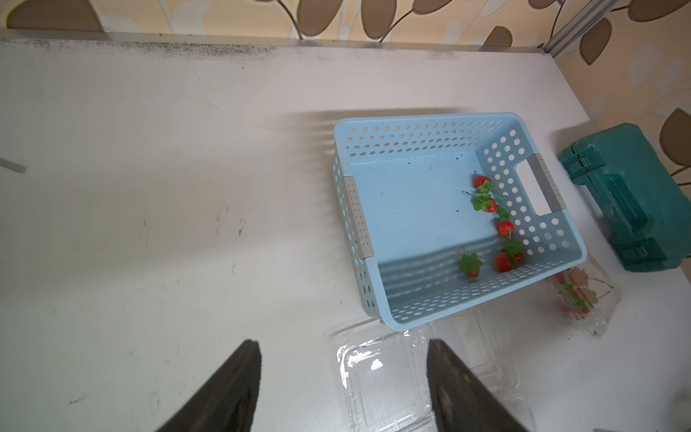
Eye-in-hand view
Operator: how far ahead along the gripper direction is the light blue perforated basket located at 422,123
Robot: about 0.265 metres
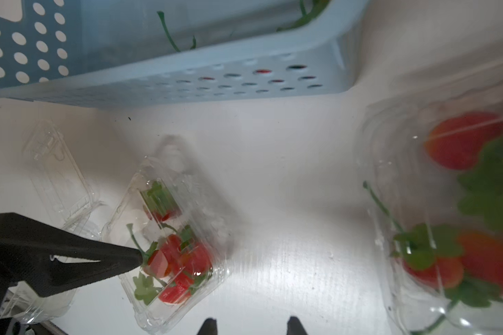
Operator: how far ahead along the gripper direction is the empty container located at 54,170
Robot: about 0.211 metres
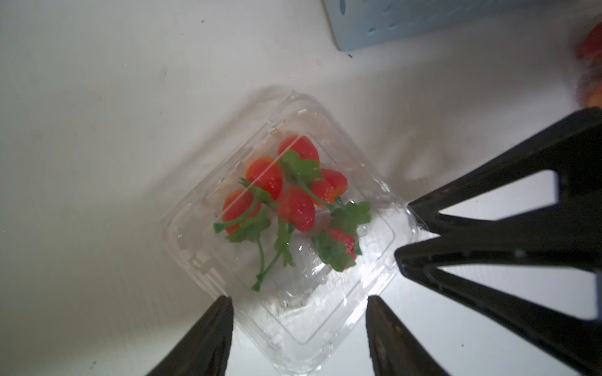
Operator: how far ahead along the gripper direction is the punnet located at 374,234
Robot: about 0.050 metres
